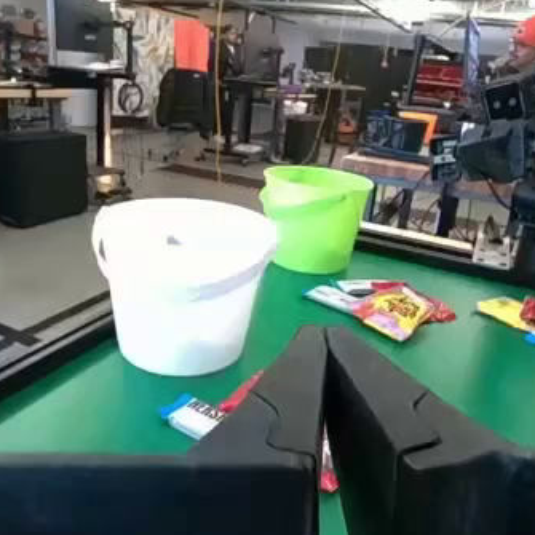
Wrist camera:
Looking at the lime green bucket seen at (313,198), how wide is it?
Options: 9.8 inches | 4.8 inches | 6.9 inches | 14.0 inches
4.8 inches
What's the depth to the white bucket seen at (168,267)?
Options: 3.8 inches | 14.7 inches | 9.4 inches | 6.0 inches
14.7 inches
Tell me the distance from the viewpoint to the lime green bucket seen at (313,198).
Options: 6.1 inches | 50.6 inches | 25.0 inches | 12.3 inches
25.0 inches
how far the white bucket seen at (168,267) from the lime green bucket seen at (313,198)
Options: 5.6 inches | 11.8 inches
11.8 inches
